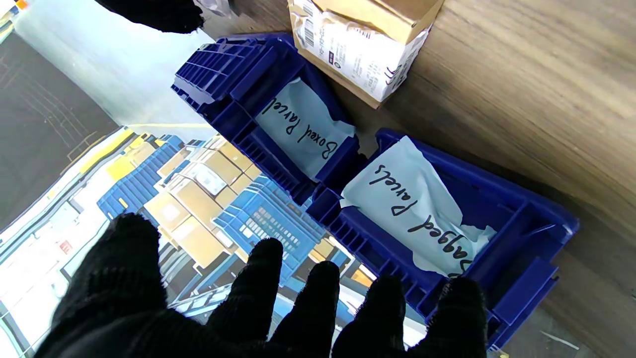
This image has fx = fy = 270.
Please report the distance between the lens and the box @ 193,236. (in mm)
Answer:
546 mm or so.
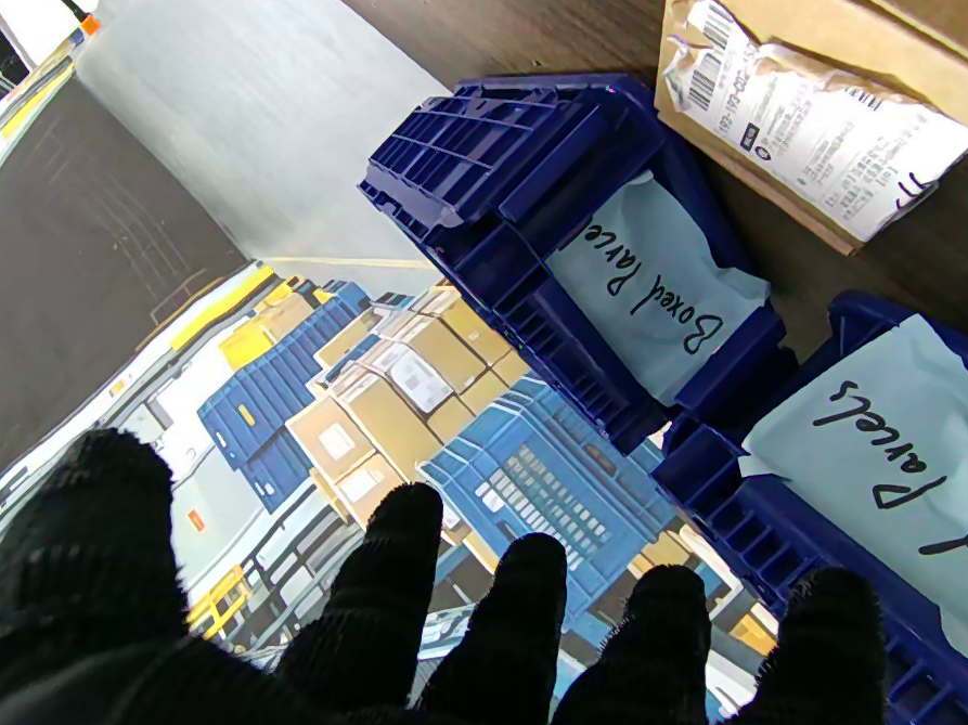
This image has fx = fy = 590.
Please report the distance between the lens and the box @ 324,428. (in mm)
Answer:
610 mm or so.
